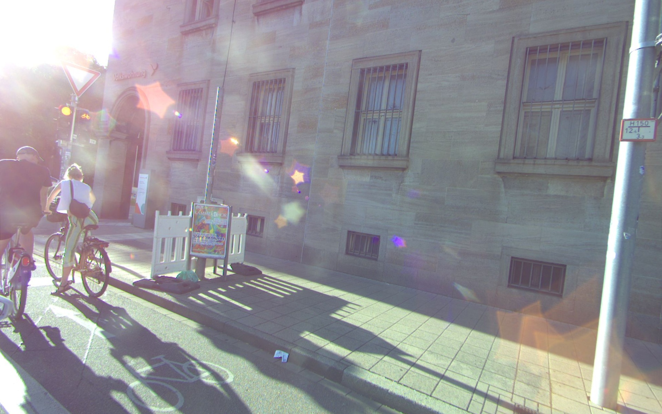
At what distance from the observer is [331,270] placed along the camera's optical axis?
790cm

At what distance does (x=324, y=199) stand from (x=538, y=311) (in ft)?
15.7

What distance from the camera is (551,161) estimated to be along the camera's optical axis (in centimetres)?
601

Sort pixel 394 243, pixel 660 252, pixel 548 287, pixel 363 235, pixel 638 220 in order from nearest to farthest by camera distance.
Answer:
pixel 638 220 < pixel 660 252 < pixel 548 287 < pixel 394 243 < pixel 363 235

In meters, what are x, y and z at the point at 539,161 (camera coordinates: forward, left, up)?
(5.79, -3.52, 0.89)

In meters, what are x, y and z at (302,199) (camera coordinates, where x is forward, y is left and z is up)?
(8.48, 0.76, 0.41)

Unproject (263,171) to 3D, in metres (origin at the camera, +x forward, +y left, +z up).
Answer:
(9.21, 1.86, 1.16)

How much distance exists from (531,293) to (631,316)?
288 centimetres

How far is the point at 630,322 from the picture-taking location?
312cm

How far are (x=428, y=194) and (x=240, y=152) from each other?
5441 millimetres

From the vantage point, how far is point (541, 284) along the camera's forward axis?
5.87m

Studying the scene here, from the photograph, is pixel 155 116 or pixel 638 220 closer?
pixel 638 220

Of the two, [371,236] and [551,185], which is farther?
[371,236]

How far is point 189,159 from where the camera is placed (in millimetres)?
10735

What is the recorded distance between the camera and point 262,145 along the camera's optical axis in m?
9.25

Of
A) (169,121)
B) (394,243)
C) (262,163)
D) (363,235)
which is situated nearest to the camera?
(394,243)

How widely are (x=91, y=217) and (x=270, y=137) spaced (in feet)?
17.9

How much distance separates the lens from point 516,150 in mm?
6267

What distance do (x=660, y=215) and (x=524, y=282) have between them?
210cm

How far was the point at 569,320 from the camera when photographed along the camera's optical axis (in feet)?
18.1

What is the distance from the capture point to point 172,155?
11.1 metres

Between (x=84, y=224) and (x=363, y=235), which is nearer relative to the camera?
(x=84, y=224)

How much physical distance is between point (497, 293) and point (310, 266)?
4090 millimetres
